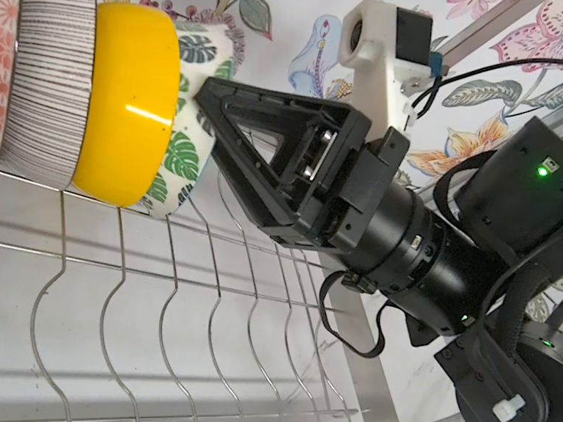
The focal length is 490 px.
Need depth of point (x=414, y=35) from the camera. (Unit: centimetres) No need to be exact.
About 29 cm
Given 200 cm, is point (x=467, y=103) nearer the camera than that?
Yes
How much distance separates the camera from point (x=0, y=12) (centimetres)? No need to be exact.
About 19 cm
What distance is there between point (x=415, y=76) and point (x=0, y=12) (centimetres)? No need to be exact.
About 21 cm
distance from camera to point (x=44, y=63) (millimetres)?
About 211 mm
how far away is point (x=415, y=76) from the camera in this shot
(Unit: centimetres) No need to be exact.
About 29 cm
